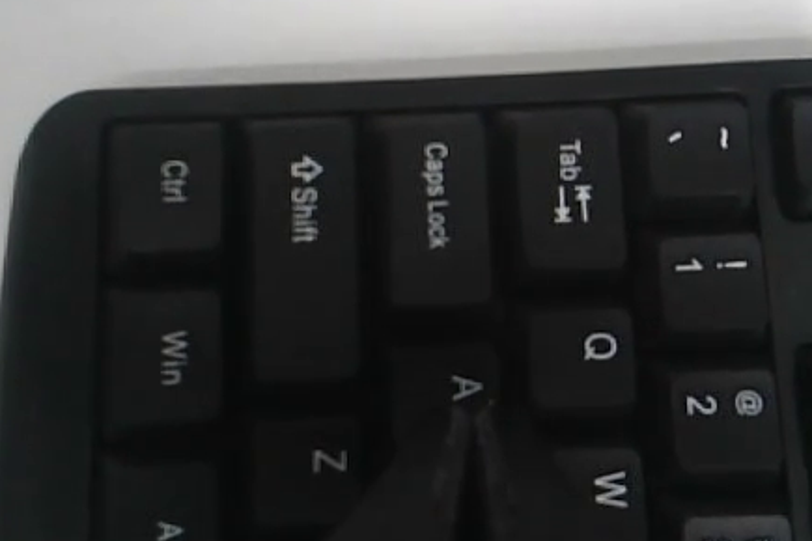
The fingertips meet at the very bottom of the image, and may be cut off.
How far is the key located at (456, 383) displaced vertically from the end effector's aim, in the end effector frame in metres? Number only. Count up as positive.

+0.015

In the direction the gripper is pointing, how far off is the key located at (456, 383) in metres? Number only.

0.010

